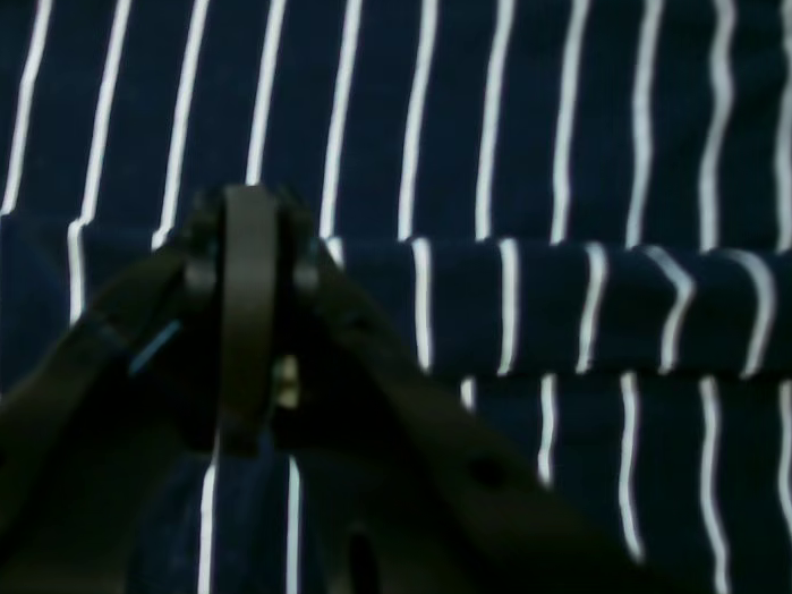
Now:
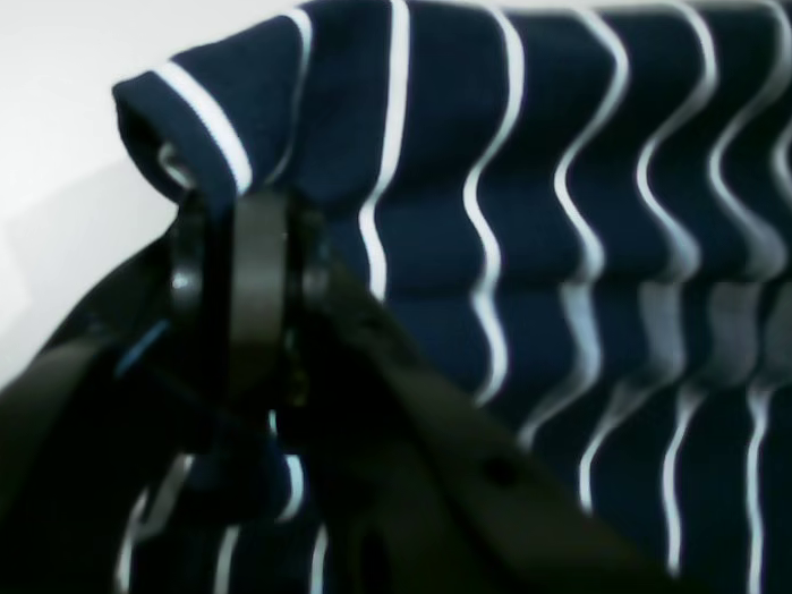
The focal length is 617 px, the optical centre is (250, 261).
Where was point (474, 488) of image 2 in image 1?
on the gripper
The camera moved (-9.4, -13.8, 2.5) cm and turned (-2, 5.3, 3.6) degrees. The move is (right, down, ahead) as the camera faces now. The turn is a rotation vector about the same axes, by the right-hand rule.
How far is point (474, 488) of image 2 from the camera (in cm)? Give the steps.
Same point in image 1: it moves with the camera, so can't triangulate
Depth ≈ 6.2 cm
